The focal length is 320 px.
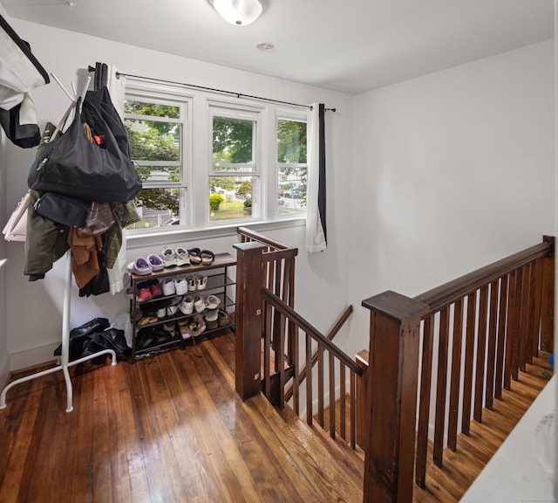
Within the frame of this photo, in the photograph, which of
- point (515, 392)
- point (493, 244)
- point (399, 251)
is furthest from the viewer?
point (399, 251)

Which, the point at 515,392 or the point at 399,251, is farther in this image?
the point at 399,251

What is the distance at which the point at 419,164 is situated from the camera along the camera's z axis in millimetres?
3400

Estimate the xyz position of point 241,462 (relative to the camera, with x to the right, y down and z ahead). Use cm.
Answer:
(-18, 103, 156)

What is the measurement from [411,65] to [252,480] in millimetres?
3472

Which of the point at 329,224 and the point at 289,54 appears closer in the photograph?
the point at 289,54

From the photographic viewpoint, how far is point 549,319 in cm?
246

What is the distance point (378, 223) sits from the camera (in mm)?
3893

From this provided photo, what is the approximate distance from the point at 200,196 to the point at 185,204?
0.17 m

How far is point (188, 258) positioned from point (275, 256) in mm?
871

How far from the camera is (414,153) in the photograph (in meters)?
3.44

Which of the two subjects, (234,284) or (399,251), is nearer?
(234,284)

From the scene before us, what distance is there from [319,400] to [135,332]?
1.44 m

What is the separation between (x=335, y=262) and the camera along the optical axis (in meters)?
4.16

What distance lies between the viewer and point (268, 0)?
191 cm

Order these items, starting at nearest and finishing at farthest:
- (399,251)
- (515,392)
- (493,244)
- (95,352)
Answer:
(515,392), (95,352), (493,244), (399,251)

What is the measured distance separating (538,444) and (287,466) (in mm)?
1030

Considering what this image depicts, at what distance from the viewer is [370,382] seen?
110cm

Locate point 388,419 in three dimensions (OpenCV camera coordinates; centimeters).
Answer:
(36, 55, 105)

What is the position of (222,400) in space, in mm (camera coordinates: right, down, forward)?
(-355, 938, 2002)

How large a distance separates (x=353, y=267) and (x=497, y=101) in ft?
7.62

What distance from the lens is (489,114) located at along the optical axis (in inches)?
111

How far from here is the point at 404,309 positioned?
1019mm
